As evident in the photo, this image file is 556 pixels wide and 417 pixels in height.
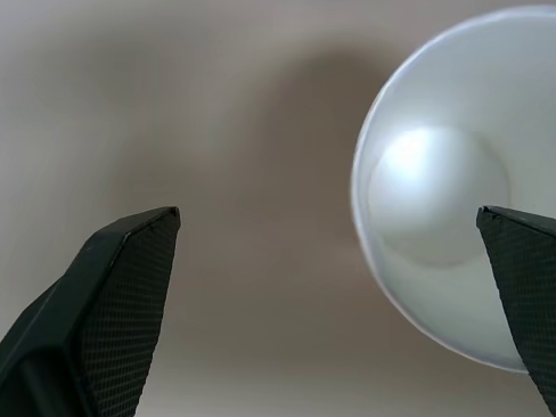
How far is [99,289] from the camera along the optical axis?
65mm

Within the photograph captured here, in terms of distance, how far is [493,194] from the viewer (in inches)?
6.99

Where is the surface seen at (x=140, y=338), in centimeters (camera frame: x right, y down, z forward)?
(-2.4, 2.3, 7.9)

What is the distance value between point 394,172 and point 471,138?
0.108ft

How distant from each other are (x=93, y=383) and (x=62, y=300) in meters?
0.012

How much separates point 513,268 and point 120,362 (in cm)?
7.5

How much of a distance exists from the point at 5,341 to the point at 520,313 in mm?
87

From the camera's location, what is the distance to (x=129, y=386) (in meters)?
0.074

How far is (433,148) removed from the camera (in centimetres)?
17.8

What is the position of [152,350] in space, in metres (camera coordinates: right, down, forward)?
(-0.023, 0.026, 0.085)

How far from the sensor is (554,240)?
75 mm

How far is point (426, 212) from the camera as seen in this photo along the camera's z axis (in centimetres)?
17.6

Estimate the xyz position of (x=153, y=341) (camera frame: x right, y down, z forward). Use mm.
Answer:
(-24, 25, 86)

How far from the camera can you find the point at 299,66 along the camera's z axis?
18.7cm

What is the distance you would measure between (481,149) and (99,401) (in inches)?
6.37

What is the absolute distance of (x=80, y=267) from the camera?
7.0cm

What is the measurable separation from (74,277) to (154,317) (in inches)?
0.90

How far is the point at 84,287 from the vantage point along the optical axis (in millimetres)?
65
